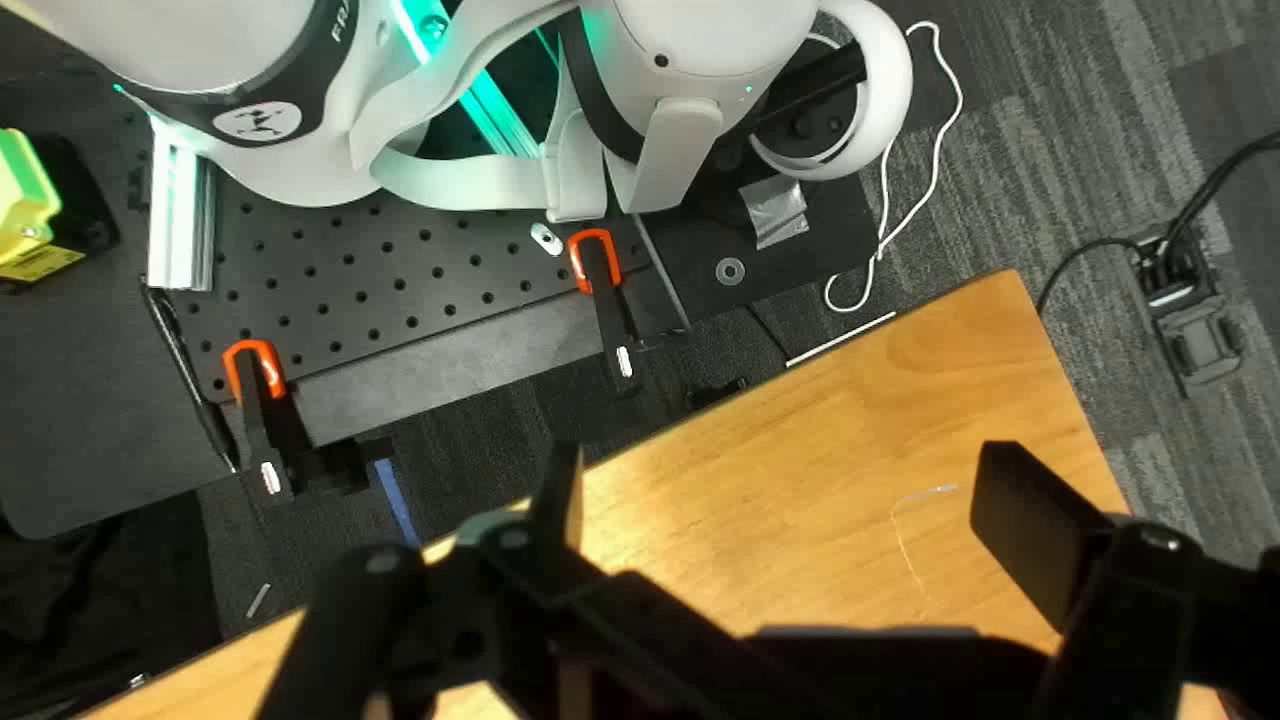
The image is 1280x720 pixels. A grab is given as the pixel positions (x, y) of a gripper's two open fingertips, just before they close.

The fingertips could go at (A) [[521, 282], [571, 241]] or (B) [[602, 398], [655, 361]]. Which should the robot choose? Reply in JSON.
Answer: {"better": "B", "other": "misses"}

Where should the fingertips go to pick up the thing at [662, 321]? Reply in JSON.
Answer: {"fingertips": [[586, 367], [686, 272]]}

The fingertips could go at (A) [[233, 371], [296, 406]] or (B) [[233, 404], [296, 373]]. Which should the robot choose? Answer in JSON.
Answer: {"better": "B", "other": "slips"}

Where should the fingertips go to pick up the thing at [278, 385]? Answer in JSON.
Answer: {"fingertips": [[233, 447], [320, 404]]}

